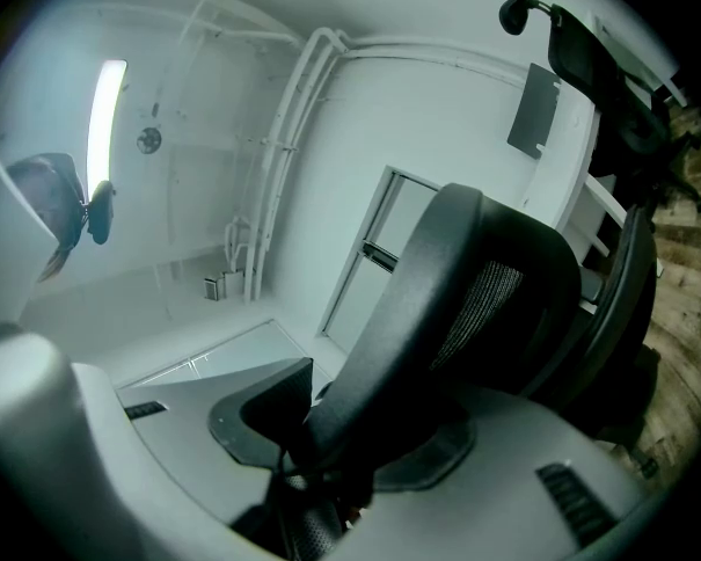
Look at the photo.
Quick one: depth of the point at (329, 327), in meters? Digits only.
2.26
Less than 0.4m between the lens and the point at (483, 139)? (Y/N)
N
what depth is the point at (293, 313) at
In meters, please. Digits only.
2.40
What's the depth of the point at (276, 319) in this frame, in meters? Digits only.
2.27
